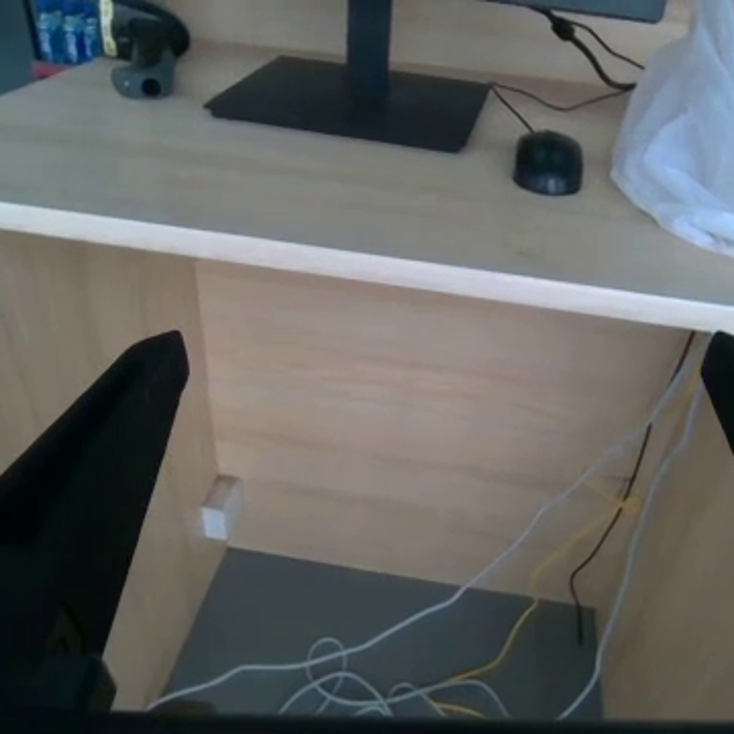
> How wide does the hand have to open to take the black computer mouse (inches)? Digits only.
2.0
